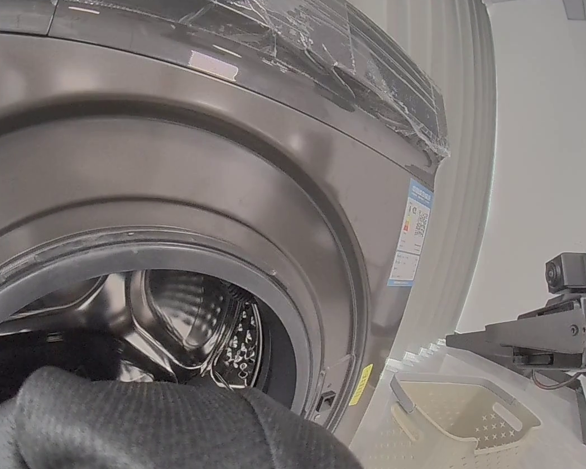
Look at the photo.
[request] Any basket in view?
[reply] yes
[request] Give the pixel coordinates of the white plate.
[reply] can't see any white plate
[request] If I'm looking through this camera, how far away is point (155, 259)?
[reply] about 14.4 cm
